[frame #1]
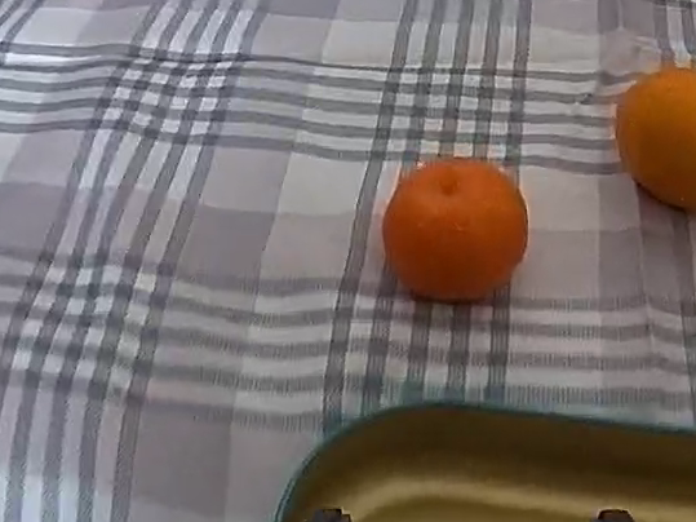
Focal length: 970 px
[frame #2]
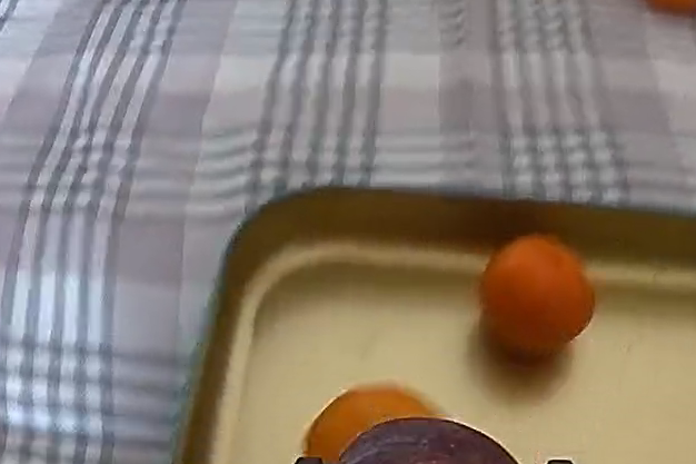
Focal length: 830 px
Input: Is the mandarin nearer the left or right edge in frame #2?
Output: right
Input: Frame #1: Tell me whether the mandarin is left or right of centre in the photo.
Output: right
